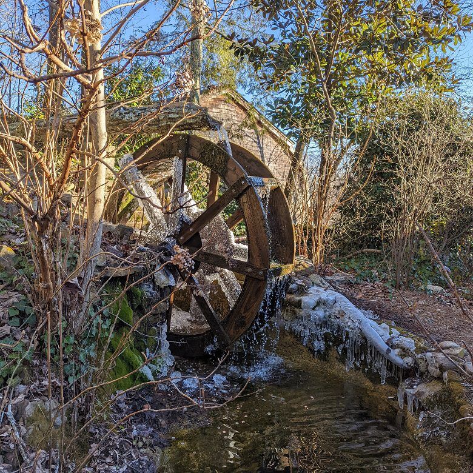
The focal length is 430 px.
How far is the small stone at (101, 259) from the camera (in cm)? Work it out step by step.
Opposite edges: (102, 251), (102, 267)
Actual size ≈ 13.0 cm
Apparent size = 267 − 251 = 16 px
Depth = focal length × actual size / apparent size = 430 × 13.0 / 16 = 349.4 cm
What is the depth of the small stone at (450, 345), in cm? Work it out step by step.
Opposite edges: (438, 346), (458, 344)
Actual size ≈ 18.1 cm
Apparent size = √((458 − 438)² + (346 − 344)²) = 20 px
Depth = focal length × actual size / apparent size = 430 × 18.1 / 20 = 389.2 cm
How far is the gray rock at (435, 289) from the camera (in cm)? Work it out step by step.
Opposite edges: (426, 287), (444, 291)
Actual size ≈ 29.7 cm
Apparent size = √((444 − 426)² + (291 − 287)²) = 18 px
Depth = focal length × actual size / apparent size = 430 × 29.7 / 18 = 709.5 cm
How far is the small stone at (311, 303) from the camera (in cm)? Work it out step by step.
Opposite edges: (301, 301), (318, 301)
Actual size ≈ 19.9 cm
Apparent size = 318 − 301 = 17 px
Depth = focal length × actual size / apparent size = 430 × 19.9 / 17 = 503.4 cm
